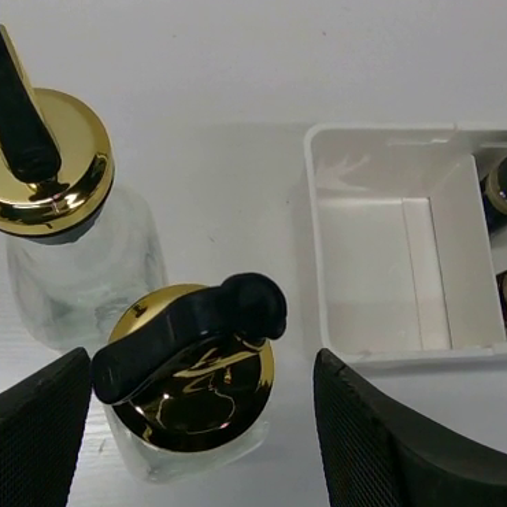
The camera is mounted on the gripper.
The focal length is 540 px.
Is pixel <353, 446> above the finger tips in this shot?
No.

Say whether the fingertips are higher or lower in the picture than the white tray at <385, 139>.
The fingertips are lower in the picture.

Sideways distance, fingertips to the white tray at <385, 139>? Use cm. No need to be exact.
Looks like 11 cm right.

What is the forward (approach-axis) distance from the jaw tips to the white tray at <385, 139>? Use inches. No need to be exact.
About 8 in.

